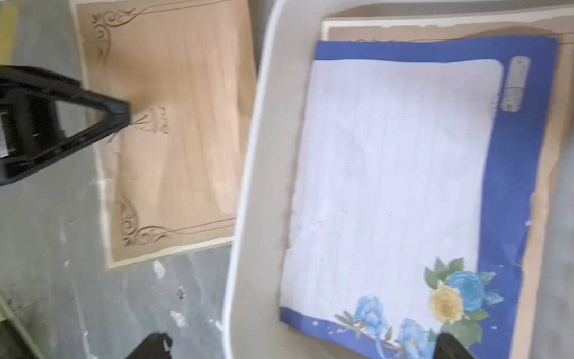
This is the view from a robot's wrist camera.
1. How distant is point (146, 30) from point (557, 1), in centimeters? Just the number.
26.2
2. How far off is point (43, 248) from whoever took this picture, in centimeters? Just the number.
48.2
3. Say whether point (306, 116) sits closer to the lens than point (207, 204) does.
Yes
4. Point (94, 268) from point (306, 116), distance, in centimeters? Just the number.
32.6
5. farther from camera: point (94, 268) than point (146, 30)?
Yes
6. Find the depth of point (557, 1). (Unit: centimeters) Just the number.
17.0
